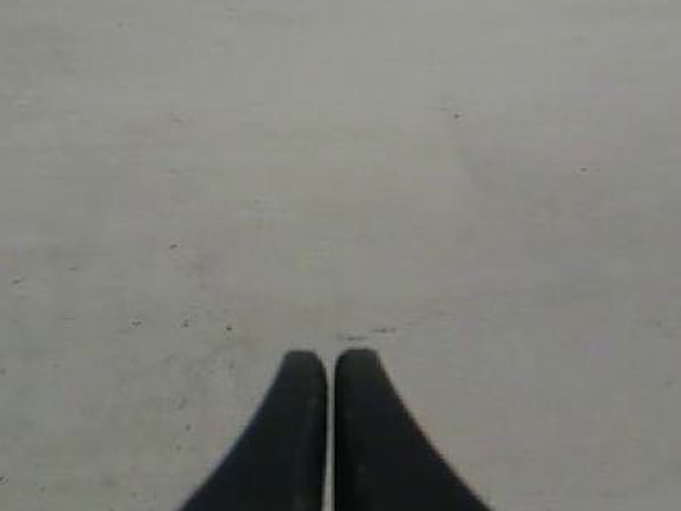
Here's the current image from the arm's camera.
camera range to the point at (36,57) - 53.3 cm
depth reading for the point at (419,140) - 46.0 cm
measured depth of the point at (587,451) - 30.6 cm
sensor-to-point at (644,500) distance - 29.1 cm
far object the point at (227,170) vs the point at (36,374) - the point at (227,170)
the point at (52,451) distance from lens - 30.7 cm
